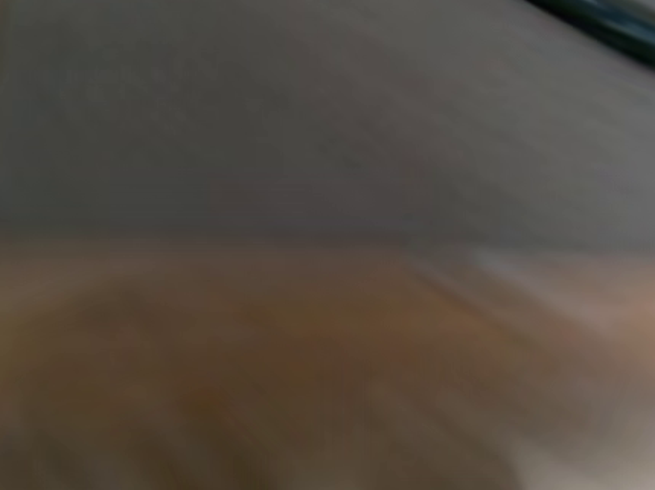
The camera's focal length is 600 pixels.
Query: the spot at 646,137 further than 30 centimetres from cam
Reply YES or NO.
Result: NO
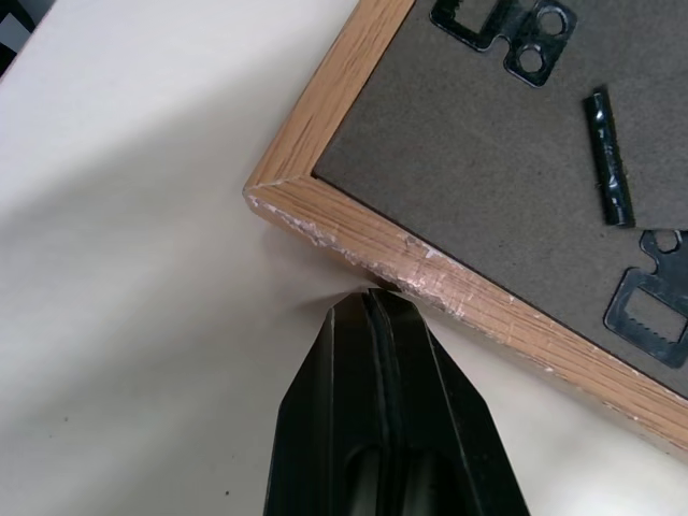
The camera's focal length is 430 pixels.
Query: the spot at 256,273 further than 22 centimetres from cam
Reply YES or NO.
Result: NO
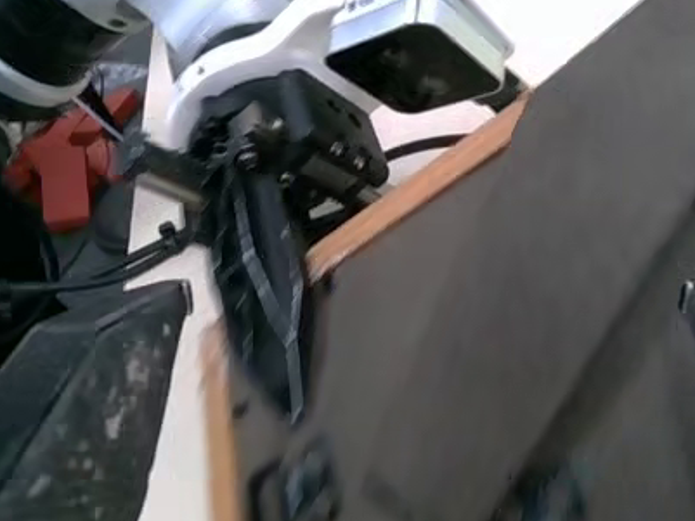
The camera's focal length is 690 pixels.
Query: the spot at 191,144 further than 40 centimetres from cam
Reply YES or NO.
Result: NO
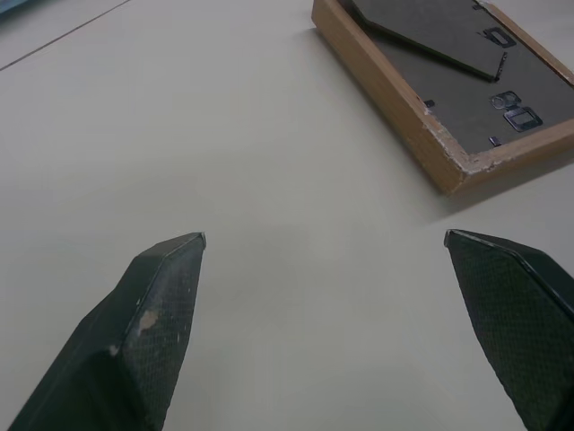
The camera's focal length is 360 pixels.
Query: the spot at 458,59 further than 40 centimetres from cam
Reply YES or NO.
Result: NO
